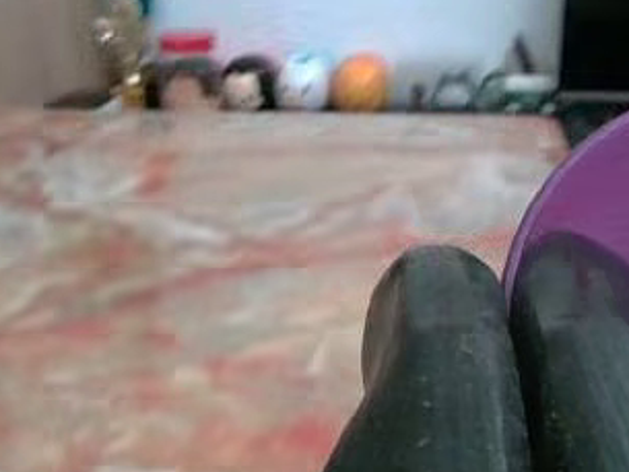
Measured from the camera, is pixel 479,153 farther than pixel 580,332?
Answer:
Yep.
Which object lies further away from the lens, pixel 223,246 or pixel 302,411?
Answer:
Pixel 223,246.
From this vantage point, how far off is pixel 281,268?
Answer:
About 57.3cm.
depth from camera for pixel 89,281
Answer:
About 57.4cm.
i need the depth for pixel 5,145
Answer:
About 89.2cm.
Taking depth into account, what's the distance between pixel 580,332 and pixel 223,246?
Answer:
About 55.3cm.
